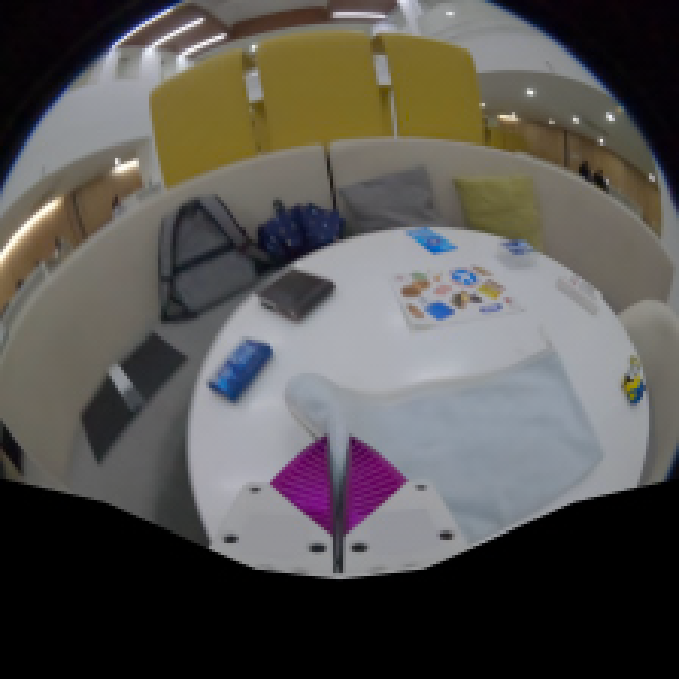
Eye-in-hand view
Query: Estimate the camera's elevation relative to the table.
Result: 266 millimetres
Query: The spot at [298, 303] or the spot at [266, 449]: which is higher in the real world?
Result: The spot at [298, 303]
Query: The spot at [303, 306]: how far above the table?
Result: 19 millimetres
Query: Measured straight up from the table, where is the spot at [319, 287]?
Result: 24 millimetres
